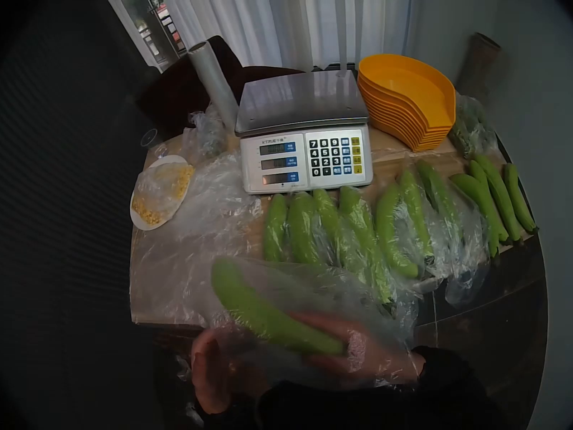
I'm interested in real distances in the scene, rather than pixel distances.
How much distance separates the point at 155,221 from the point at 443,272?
707mm

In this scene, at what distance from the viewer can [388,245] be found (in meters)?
0.363

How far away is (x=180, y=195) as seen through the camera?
21.18 inches

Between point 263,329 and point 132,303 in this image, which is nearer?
point 263,329

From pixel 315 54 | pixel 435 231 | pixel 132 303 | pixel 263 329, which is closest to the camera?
pixel 263 329

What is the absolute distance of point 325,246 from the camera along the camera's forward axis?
1.326 feet

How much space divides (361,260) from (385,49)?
6.794ft

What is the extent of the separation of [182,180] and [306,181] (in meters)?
0.338

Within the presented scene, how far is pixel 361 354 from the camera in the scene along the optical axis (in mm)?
207

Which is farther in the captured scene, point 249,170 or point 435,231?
point 249,170

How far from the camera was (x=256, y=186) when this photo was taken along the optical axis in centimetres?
48.0

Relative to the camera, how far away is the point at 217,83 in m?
0.439

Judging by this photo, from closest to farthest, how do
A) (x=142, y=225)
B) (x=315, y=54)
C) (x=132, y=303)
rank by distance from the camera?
1. (x=132, y=303)
2. (x=142, y=225)
3. (x=315, y=54)

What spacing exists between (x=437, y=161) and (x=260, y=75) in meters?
1.663

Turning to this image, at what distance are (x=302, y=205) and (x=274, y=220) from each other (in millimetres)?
61

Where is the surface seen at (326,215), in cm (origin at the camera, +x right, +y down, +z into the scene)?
(7.5, 0.2, 41.8)

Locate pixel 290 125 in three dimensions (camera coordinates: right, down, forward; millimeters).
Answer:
(6, -189, 436)

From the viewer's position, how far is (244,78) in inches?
59.82

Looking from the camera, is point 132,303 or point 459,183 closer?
point 459,183

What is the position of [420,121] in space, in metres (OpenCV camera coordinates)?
(0.288, -0.208, 0.383)

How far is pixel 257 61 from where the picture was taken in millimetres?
1616

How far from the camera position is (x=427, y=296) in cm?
87.6

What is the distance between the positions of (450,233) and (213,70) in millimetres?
616
